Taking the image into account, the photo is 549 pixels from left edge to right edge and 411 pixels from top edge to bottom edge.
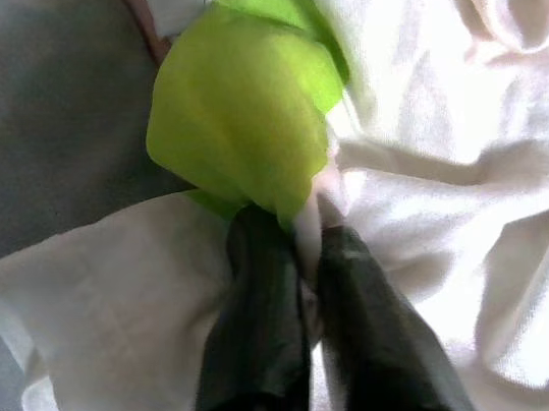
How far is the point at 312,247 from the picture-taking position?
76 mm

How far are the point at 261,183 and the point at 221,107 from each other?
18mm

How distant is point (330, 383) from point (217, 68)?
0.206 ft

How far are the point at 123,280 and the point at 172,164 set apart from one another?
0.028 meters

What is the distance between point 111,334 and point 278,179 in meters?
0.046

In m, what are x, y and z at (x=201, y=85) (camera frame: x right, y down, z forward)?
(-0.015, -0.025, 0.086)

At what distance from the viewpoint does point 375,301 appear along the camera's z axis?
0.064m

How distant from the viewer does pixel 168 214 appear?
0.095 metres

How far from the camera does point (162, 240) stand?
92mm

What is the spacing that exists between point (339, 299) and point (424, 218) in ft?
0.137

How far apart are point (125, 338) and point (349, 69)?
0.077m

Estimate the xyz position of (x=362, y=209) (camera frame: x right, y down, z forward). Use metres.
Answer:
(0.021, 0.001, 0.099)

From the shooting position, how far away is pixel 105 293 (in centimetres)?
8.6

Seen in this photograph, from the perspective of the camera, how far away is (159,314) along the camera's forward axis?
86mm

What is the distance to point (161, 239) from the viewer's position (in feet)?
0.302

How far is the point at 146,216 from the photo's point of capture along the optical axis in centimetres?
9.6

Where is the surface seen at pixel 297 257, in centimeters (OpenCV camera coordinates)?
(0.4, 0.9, 7.4)

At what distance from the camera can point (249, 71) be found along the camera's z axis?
0.081 m
